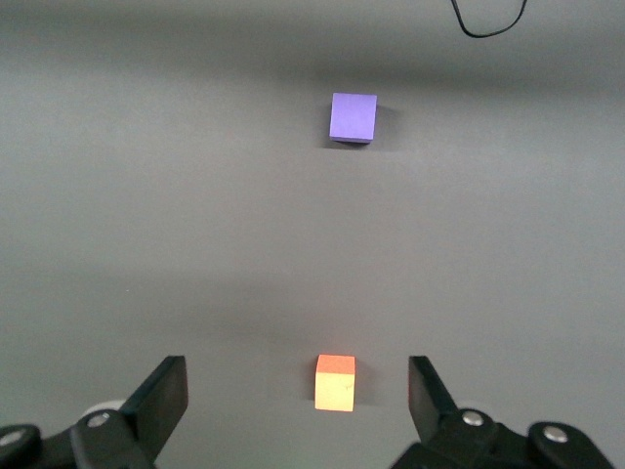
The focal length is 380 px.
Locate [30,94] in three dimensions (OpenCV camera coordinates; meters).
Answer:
(-0.472, -0.235, 0.621)

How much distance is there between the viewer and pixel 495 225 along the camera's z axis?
585 mm

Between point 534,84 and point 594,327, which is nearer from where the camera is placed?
point 534,84

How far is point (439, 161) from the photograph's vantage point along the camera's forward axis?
579mm

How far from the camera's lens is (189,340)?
0.659 metres

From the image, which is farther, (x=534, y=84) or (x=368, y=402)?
(x=368, y=402)

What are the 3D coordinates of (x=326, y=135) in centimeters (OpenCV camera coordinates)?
(1.8, -15.7, 58.8)

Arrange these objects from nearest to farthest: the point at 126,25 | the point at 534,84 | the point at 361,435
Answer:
the point at 534,84 < the point at 126,25 < the point at 361,435

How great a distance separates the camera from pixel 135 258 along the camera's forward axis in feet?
2.120

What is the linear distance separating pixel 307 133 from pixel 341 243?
0.182 metres

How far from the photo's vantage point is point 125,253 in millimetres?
647

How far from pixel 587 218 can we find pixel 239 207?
54.0 centimetres

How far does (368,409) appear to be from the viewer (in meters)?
0.648

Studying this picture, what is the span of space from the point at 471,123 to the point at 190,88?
1.437ft

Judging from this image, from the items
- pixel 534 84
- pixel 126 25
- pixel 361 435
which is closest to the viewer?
pixel 534 84

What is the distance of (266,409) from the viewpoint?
0.666 metres

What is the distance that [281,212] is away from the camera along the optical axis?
61.2 cm

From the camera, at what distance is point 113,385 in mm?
686

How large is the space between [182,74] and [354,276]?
16.65 inches

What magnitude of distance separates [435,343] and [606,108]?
434 mm

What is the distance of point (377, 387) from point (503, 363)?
21.0 cm

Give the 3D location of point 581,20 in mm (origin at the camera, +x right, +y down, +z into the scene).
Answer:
(378, -307, 533)

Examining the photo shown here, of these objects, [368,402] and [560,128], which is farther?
[368,402]
